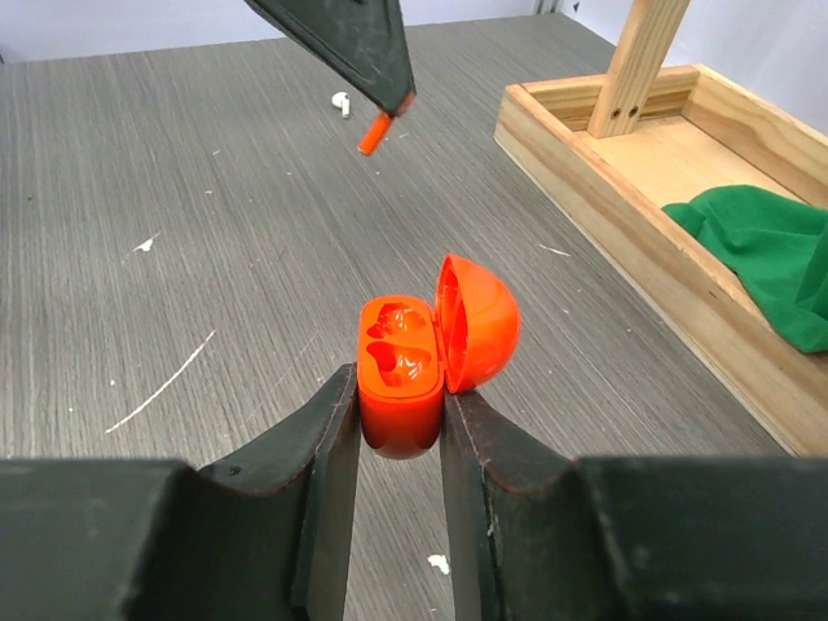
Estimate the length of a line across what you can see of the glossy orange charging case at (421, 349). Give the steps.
Actual size ≈ 4.6 cm
Edges: (361, 416), (491, 274)
Size in the image = √((491 − 361)² + (416 − 274)²) = 193 px
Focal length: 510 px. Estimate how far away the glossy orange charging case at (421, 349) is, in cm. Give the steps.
Distance = focal length × actual size / size in the image = 510 × 4.6 / 193 = 12.2 cm
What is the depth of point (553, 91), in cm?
44.3
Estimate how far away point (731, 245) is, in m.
0.378
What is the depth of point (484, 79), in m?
0.559
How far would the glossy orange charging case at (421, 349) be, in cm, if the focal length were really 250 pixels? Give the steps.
Distance = focal length × actual size / size in the image = 250 × 4.6 / 193 = 6.0 cm
